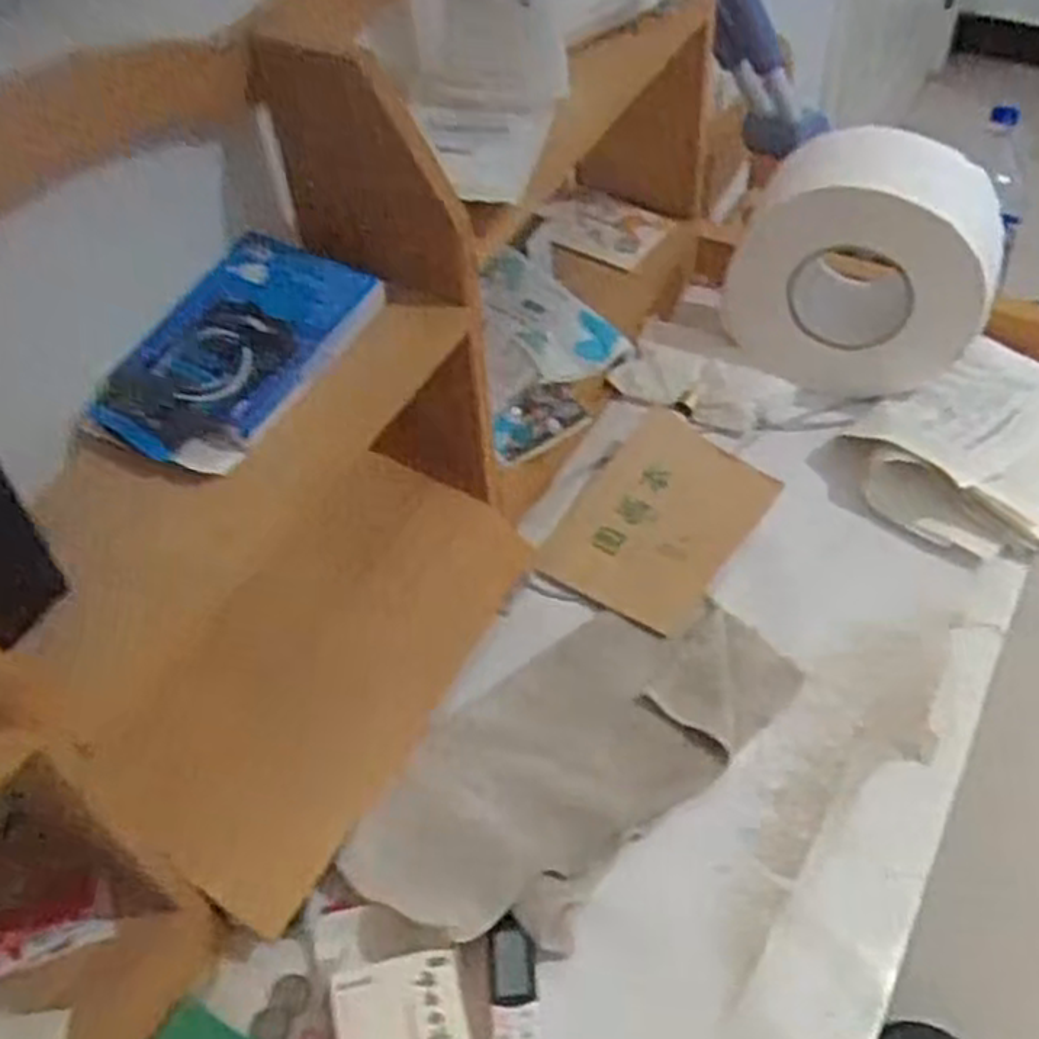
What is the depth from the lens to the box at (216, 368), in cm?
60.8
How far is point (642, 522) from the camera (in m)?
0.843
